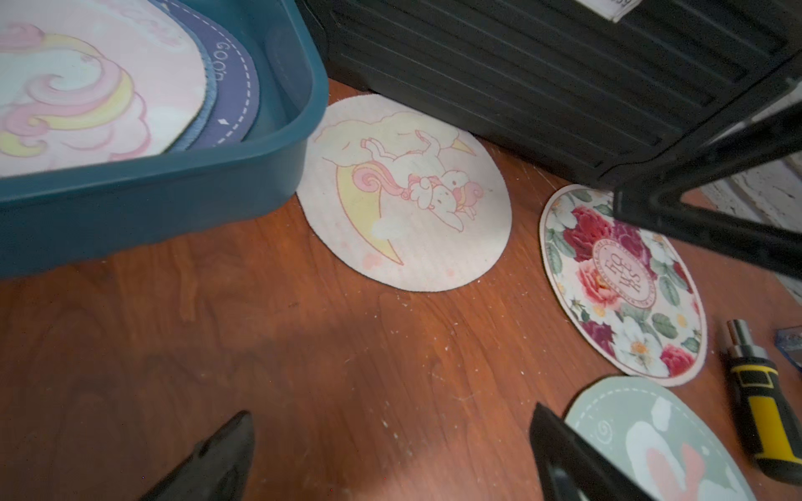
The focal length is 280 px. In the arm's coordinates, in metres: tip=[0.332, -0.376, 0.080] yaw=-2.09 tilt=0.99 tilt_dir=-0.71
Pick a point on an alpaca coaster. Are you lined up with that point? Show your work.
Alpaca coaster: at (405, 199)
Spot straight below the gripper: (361, 417)
Gap right in the image ~ 0.026 m
Gap up in the image ~ 0.140 m
Image right, in the arm's axes = (cos(yaw), sin(yaw)) = (cos(-2.09), sin(-2.09)) = (-0.496, -0.868)
Image up, in the arm's axes = (-sin(yaw), cos(yaw)) = (0.868, -0.496)
Move = gap right * image right + gap up * image up = 0.026 * (-0.496, -0.868) + 0.140 * (0.868, -0.496) = (0.109, -0.092) m
New position = tip + move = (0.332, -0.376) + (0.109, -0.092) = (0.441, -0.468) m
Length of the move = sqrt(0.109**2 + (-0.092)**2) = 0.143 m
Lined up (within 0.02 m)? 0.143 >= 0.02, so no
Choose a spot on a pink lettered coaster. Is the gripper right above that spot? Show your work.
Pink lettered coaster: at (619, 277)
Spot straight below the gripper: (361, 417)
Gap right in the image ~ 0.227 m
Gap up in the image ~ 0.103 m
Image right, in the arm's axes = (cos(yaw), sin(yaw)) = (cos(-2.09), sin(-2.09)) = (-0.496, -0.868)
Image up, in the arm's axes = (-sin(yaw), cos(yaw)) = (0.868, -0.496)
Move = gap right * image right + gap up * image up = 0.227 * (-0.496, -0.868) + 0.103 * (0.868, -0.496) = (-0.023, -0.248) m
New position = tip + move = (0.332, -0.376) + (-0.023, -0.248) = (0.309, -0.624) m
Length of the move = sqrt((-0.023)**2 + (-0.248)**2) = 0.249 m
Lined up (within 0.02 m)? 0.249 >= 0.02, so no
